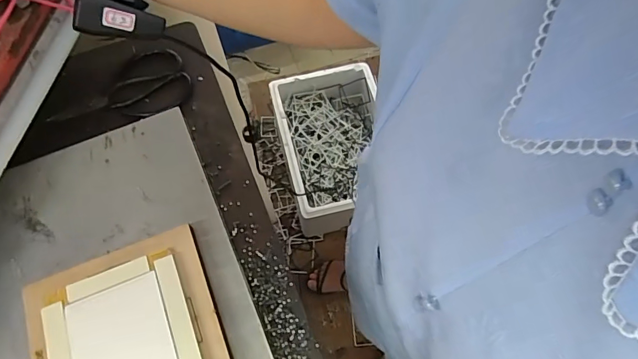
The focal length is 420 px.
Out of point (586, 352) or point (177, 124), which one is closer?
point (586, 352)

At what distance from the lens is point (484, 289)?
244 mm

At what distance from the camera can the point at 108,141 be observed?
0.460 metres

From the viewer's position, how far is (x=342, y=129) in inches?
54.16

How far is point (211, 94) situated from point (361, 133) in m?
0.913

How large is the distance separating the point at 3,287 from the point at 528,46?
0.478 meters

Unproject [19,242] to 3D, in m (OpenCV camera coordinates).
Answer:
(-0.301, 0.063, 0.415)

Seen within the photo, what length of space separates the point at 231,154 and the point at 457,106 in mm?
304

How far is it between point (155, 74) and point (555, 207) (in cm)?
47.5

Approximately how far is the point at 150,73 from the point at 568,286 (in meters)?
0.499

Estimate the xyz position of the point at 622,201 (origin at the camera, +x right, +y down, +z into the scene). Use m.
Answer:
(0.133, 0.010, 0.184)

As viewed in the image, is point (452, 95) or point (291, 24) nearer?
point (452, 95)

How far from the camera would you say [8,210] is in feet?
1.411

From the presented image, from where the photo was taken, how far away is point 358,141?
4.521ft

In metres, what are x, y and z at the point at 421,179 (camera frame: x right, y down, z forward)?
(0.067, 0.000, 0.272)

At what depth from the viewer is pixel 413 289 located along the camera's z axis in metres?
0.296

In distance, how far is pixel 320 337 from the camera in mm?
1229

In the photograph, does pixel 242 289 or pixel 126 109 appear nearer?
pixel 242 289

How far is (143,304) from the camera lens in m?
0.367

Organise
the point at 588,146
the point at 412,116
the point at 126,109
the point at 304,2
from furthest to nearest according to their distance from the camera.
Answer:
the point at 126,109 → the point at 304,2 → the point at 412,116 → the point at 588,146

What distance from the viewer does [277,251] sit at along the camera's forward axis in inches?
17.42

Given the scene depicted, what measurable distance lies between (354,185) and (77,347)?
3.349 feet

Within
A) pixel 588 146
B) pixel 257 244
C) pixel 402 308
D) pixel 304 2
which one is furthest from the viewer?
pixel 257 244
